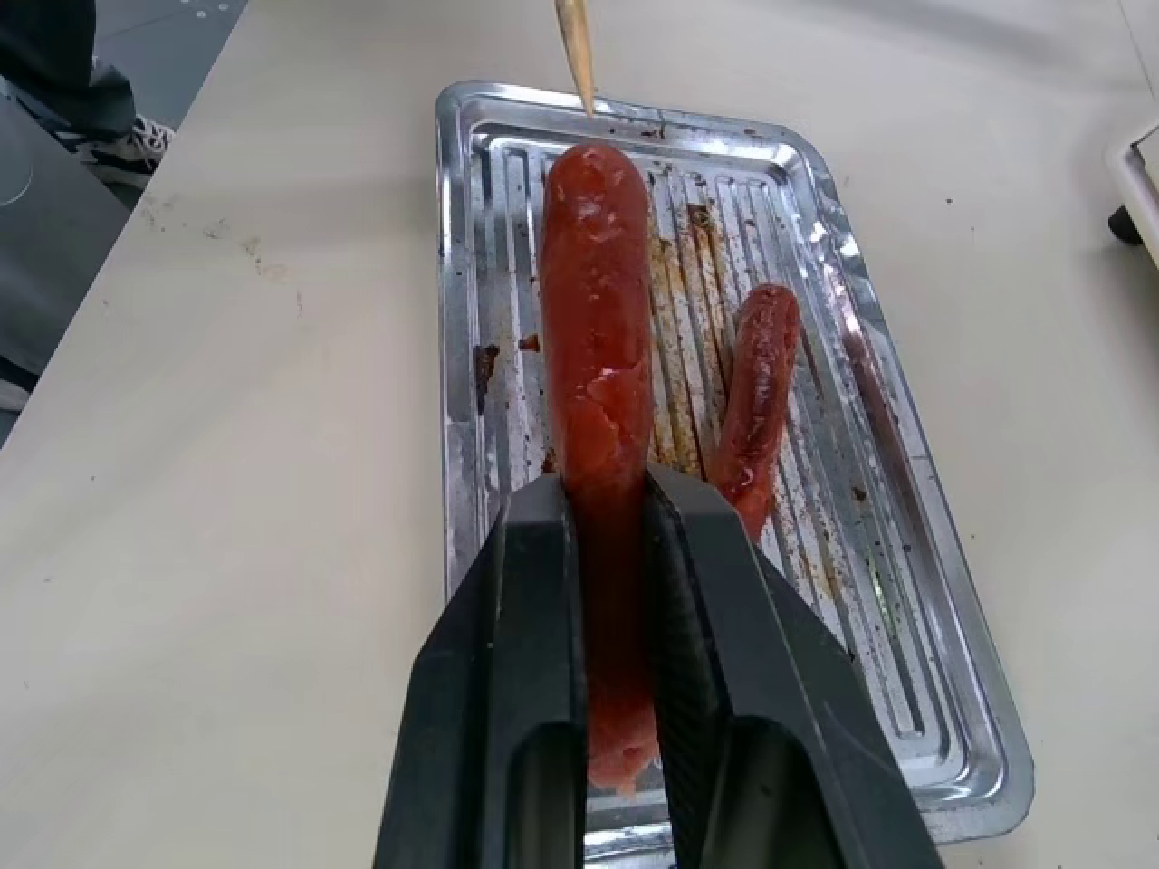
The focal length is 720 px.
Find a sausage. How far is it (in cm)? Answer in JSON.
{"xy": [602, 390], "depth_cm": 9.0}
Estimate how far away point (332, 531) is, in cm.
17.6
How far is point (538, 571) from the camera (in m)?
0.07
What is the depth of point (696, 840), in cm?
6.4
